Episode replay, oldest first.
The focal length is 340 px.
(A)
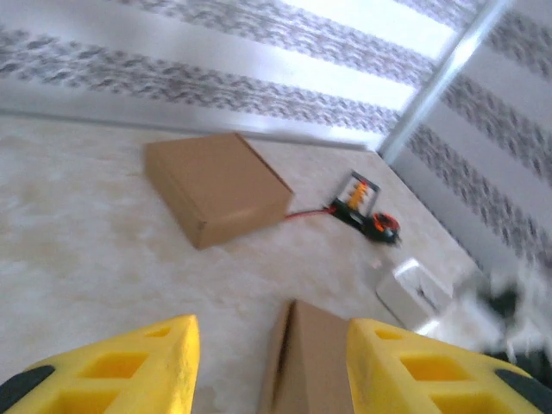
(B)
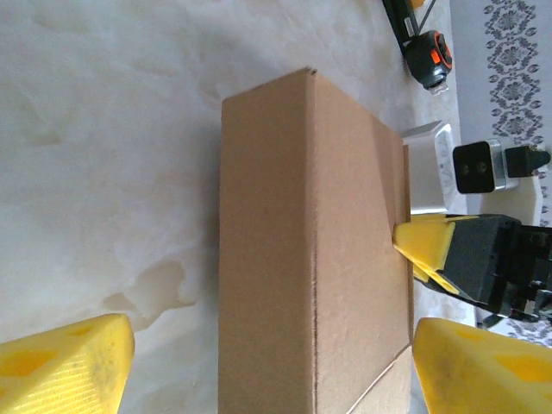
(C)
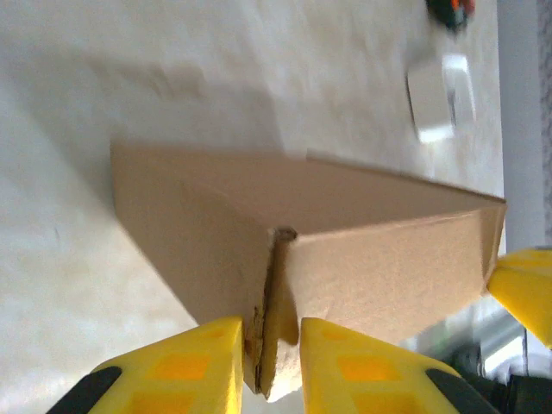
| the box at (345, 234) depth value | 3.7 inches. |
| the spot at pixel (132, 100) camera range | 8.5 inches. |
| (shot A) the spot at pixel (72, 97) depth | 20.2 inches. |
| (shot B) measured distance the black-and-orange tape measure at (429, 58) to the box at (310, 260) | 13.4 inches. |
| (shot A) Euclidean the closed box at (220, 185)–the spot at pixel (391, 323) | 11.7 inches. |
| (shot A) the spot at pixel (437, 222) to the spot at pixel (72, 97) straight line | 28.3 inches. |
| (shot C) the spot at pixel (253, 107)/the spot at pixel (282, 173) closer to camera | The spot at pixel (282, 173). |
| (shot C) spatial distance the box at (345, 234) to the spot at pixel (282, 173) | 3.2 inches. |
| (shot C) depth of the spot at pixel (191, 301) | 5.1 inches. |
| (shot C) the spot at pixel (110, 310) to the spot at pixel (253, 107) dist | 7.0 inches. |
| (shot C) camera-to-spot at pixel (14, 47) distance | 7.0 inches. |
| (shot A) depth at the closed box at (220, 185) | 17.5 inches. |
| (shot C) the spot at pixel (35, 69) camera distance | 7.3 inches. |
